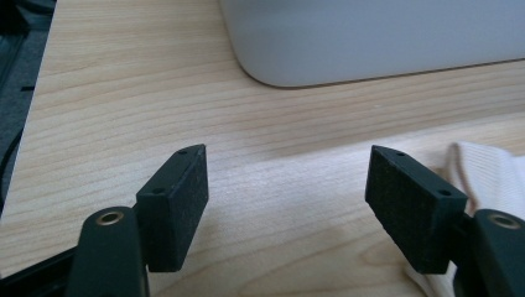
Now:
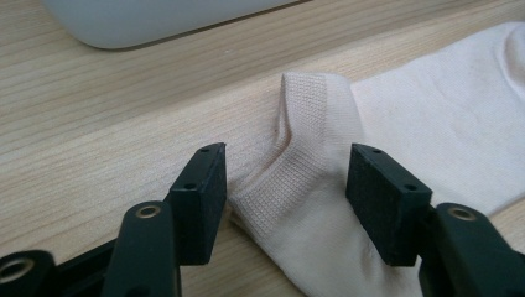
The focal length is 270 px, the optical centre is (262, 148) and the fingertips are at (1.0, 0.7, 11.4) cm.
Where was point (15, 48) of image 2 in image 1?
[190, 72]
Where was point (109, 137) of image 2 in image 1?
[280, 169]
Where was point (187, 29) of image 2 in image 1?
[344, 78]
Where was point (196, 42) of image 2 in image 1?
[347, 92]
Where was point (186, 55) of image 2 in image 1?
[340, 102]
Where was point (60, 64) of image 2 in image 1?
[229, 92]
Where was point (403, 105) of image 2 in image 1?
out of view
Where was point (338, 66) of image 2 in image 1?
[482, 137]
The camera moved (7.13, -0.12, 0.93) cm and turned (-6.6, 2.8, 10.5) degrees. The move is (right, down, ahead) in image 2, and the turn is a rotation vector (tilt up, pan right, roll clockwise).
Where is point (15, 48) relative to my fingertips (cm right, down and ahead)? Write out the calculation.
Same point in image 1: (190, 72)
Lens distortion: small
Without the rotation = (190, 72) rotated by (6.6, -2.8, -10.5) degrees = (156, 53)
Shift in x = 156 − 15 = 141 px
Pixels from centre = 156 − 262 = -106 px
Depth = (focal length × move right − pixels from centre × move ahead) / shift = (270 × 7.13 − (-106) × 0.93) / 141 = (1925.1 − (-98.58)) / 141 = 2023.68 / 141 = 14.4 cm
Right of the camera = (x − centre x) × depth / focal length = (15 − 262) × 14.4 / 270 = -13.2 cm
Down from the camera = (y − centre y) × depth / focal length = (48 − 148) × 14.4 / 270 = -5.3 cm
Offset = (right, down, depth) − fingertips = (-13.2, -5.3, 14.4) − (1.0, 0.7, 11.4) = (-14.2, -6.0, 3.0) cm
Between the fingers? no
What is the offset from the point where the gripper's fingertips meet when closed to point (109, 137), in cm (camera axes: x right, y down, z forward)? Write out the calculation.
Same point in image 1: (280, 169)
Lens distortion: small
Without the rotation = (280, 169) rotated by (6.6, -2.8, -10.5) degrees = (267, 136)
Shift in x = 267 − 109 = 158 px
Pixels from centre = 267 − 262 = 5 px
Depth = (focal length × move right − pixels from centre × move ahead) / shift = (270 × 7.13 − 5 × 0.93) / 158 = (1925.1 − 4.65) / 158 = 1920.45 / 158 = 12.2 cm
Right of the camera = (x − centre x) × depth / focal length = (109 − 262) × 12.2 / 270 = -6.9 cm
Down from the camera = (y − centre y) × depth / focal length = (137 − 148) × 12.2 / 270 = -0.5 cm
Offset = (right, down, depth) − fingertips = (-6.9, -0.5, 12.2) − (1.0, 0.7, 11.4) = (-7.9, -1.2, 0.8) cm
Between the fingers? no
